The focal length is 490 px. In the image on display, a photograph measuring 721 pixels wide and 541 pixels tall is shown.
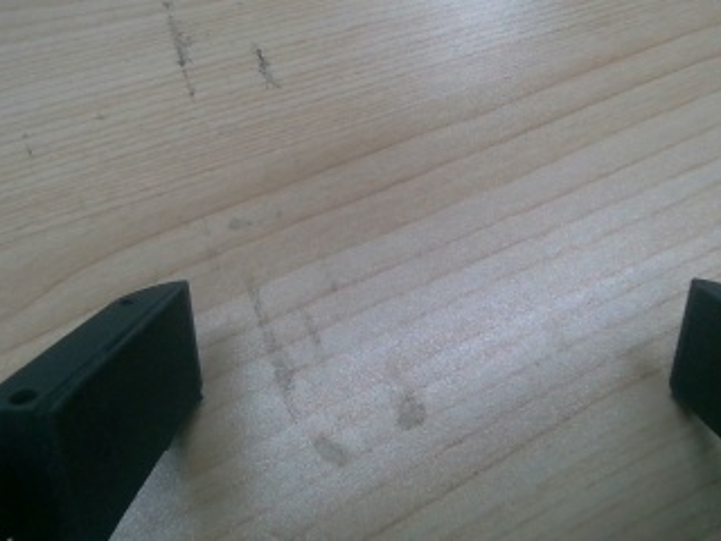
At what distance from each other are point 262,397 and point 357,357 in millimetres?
22

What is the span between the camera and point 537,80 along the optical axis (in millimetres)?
134

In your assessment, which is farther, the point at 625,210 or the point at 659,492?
the point at 625,210

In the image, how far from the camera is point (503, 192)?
121mm

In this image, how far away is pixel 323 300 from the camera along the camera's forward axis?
0.112 m

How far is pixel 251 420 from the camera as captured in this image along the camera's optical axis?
10.2 centimetres

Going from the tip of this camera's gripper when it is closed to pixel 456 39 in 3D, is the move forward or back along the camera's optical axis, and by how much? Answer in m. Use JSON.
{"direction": "forward", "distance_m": 0.030}

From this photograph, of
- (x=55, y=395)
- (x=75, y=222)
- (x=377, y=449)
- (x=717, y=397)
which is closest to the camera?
(x=55, y=395)

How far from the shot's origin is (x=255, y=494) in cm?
9.6

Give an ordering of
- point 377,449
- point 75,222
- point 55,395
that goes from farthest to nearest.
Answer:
point 75,222
point 377,449
point 55,395

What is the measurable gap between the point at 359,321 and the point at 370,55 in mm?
81

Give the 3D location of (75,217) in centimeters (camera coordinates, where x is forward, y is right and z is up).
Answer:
(12.3, -7.0, 1.3)

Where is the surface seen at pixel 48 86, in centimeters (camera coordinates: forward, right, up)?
(14.2, -8.8, 5.2)

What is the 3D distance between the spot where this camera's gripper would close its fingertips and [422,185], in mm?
31

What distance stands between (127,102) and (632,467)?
6.02 inches

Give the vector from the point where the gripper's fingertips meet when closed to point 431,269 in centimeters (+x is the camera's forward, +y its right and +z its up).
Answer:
(0.1, 0.2, 0.8)

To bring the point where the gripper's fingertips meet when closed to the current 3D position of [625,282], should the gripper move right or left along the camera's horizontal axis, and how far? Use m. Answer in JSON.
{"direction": "right", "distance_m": 0.046}

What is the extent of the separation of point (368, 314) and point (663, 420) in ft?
0.215

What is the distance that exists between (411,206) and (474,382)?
0.148ft

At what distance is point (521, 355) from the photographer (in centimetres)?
10.4

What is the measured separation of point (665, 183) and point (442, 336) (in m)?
0.071

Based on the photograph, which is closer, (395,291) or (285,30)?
(395,291)

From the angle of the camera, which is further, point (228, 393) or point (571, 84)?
point (571, 84)

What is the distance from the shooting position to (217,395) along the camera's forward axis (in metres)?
0.104

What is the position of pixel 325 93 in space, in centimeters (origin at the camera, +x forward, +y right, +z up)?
(13.7, -1.0, 4.9)

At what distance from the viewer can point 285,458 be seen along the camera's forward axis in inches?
3.88

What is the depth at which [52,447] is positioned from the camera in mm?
55
